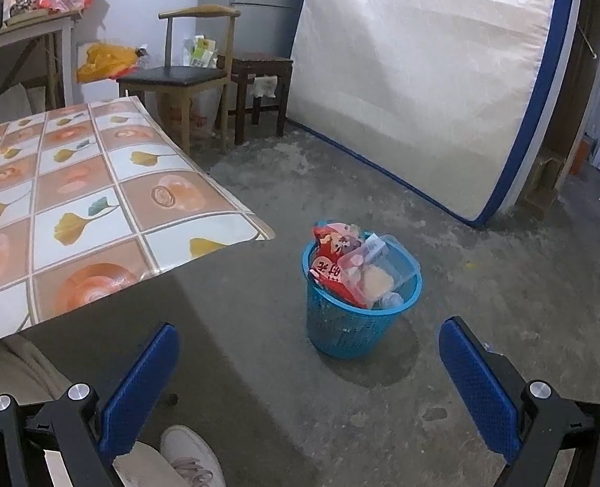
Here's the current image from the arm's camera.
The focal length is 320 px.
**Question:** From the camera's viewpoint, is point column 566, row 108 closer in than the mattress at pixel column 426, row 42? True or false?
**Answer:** false

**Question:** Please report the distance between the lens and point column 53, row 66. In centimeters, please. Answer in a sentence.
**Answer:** Point column 53, row 66 sits about 114 centimeters away.

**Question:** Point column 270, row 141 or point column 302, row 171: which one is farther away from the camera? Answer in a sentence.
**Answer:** Point column 270, row 141 is the farther one.

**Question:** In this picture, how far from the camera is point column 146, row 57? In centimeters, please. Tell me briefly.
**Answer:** Roughly 176 centimeters.

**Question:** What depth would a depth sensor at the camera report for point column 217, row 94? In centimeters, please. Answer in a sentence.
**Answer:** I'd say 152 centimeters.

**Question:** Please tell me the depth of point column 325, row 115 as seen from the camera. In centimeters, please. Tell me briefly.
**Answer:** 173 centimeters.

